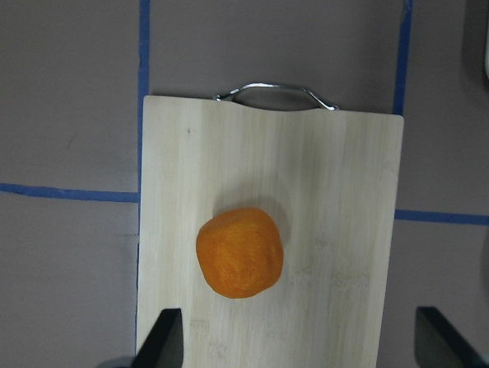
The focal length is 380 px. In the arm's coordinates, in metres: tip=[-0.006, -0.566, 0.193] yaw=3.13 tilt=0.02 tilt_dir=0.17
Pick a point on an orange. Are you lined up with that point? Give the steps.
Orange: at (239, 245)
Spot straight below the gripper: (283, 228)
Offset right in the image ≈ -0.034 m
Offset up in the image ≈ 0.000 m
Image right, in the arm's axes = (cos(yaw), sin(yaw)) = (cos(3.13), sin(3.13)) = (-1.000, 0.012)
Image up, in the arm's axes = (-sin(yaw), cos(yaw)) = (-0.012, -1.000)
Move = offset right * image right + offset up * image up = -0.034 * (-1.000, 0.012) + 0.000 * (-0.012, -1.000) = (0.034, 0.000) m
Target = tip + move = (-0.006, -0.566) + (0.034, 0.000) = (0.028, -0.566) m
Distance to move = sqrt(0.034^2 + 0.000^2) = 0.034 m
Lined up (within 0.02 m)? 0.034 >= 0.02, so no
